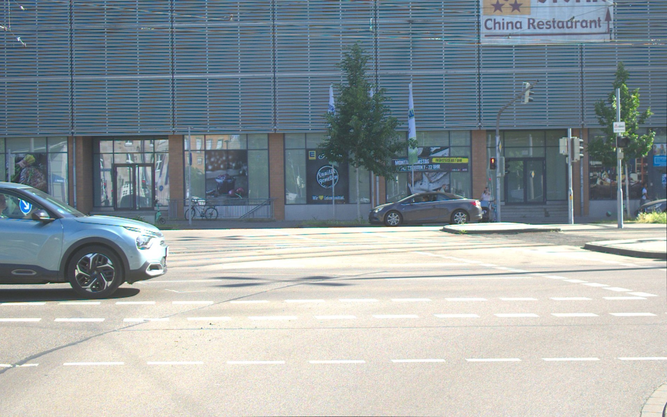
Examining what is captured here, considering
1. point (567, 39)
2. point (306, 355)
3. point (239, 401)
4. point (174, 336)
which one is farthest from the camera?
point (567, 39)

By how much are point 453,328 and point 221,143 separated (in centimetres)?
5154

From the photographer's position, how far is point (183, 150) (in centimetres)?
6341

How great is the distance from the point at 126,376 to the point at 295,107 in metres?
53.5

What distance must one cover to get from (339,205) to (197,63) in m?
10.6

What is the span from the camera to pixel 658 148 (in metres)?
53.7

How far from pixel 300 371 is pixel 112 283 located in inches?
248

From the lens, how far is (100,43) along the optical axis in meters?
63.0

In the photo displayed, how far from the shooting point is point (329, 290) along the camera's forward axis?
1637cm

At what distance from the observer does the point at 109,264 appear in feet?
50.2

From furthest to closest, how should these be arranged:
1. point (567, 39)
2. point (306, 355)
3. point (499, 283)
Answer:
point (567, 39) > point (499, 283) > point (306, 355)

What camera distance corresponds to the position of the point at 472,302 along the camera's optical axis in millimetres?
15077

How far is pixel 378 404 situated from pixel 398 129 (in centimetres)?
4495

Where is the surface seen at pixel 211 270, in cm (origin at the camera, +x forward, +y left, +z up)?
(2066, 209, -113)

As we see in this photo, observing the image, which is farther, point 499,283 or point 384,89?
point 384,89

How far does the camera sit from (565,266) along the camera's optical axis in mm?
21128

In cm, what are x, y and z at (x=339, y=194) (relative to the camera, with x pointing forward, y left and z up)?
(6317, -43, 51)

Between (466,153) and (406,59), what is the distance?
5.85m

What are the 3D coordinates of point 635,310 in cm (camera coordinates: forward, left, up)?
(1427, -365, -126)

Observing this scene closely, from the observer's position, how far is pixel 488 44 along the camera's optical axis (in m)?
62.2

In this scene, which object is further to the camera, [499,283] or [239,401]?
[499,283]

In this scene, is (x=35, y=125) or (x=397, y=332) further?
(x=35, y=125)

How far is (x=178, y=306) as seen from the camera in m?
14.5
